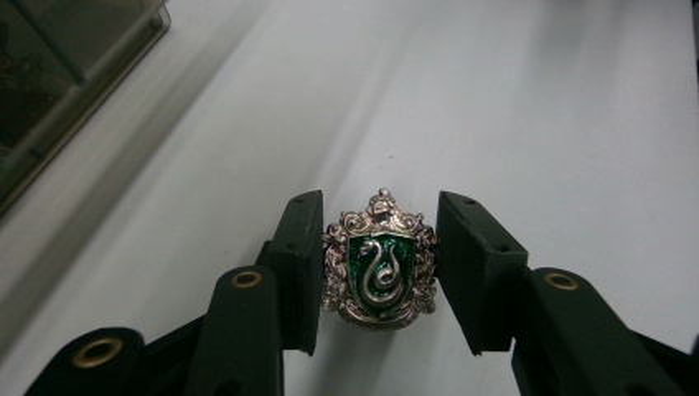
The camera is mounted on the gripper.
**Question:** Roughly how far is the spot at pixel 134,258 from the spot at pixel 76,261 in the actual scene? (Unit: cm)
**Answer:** Approximately 1.9 cm.

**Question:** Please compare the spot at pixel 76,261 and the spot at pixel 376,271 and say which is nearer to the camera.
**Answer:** The spot at pixel 376,271.

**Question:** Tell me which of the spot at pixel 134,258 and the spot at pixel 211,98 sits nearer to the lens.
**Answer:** The spot at pixel 134,258.

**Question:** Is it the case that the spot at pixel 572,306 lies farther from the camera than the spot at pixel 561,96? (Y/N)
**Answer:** N.

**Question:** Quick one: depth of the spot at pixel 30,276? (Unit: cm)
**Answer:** Approximately 11.9 cm.

